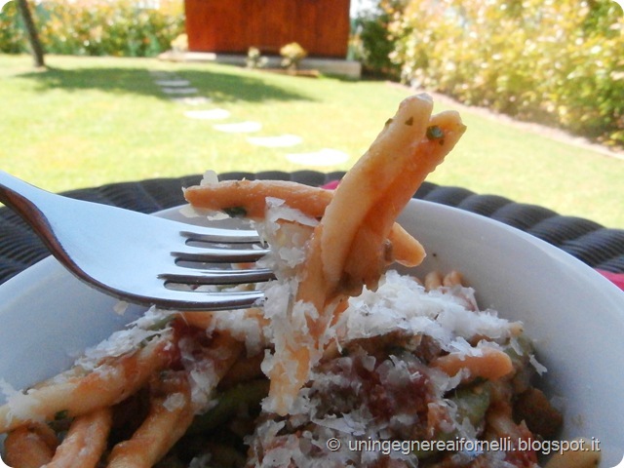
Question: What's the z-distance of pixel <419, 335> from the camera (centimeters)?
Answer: Approximately 31.4 cm

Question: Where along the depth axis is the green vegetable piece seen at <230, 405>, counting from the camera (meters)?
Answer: Approximately 0.303 m

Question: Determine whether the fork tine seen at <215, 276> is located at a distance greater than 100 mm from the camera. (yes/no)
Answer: Yes

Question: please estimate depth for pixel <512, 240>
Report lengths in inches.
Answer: Approximately 13.9 in

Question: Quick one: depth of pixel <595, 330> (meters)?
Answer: Approximately 0.308 m

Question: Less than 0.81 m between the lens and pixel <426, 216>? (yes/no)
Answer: Yes

